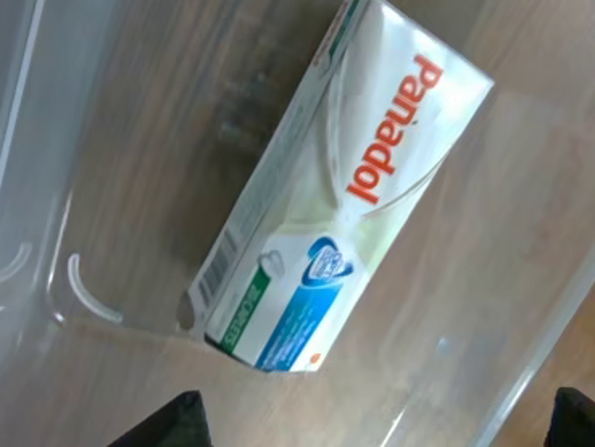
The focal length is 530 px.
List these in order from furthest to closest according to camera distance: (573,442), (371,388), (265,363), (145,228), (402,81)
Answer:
(371,388) > (145,228) > (265,363) > (402,81) > (573,442)

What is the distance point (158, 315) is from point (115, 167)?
2.44 inches

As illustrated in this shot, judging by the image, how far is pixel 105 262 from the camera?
0.207m

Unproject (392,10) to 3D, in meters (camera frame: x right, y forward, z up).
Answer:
(0.028, 0.151, 0.062)

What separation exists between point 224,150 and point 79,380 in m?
0.113

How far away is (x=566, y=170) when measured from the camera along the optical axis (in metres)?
0.213

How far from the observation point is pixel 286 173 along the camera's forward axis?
0.169 m

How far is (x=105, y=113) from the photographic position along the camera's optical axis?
0.186 meters

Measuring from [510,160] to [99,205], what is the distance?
0.159 meters

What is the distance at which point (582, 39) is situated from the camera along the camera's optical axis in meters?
0.191

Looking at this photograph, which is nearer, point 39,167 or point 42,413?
point 39,167

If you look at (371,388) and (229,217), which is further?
(371,388)

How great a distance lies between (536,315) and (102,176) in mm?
200

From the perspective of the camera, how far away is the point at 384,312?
23.1 cm

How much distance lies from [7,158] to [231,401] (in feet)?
0.427

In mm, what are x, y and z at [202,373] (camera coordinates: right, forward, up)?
(-40, 232, -64)

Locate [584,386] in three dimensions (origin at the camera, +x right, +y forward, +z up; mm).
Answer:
(158, 266, -91)

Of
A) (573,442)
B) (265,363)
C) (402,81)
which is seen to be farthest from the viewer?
(265,363)

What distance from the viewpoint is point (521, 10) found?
0.606 feet

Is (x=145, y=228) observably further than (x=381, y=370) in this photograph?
No

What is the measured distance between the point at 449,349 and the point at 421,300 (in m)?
0.033

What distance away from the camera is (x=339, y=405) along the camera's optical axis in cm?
25.0

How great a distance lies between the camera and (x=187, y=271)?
8.35 inches
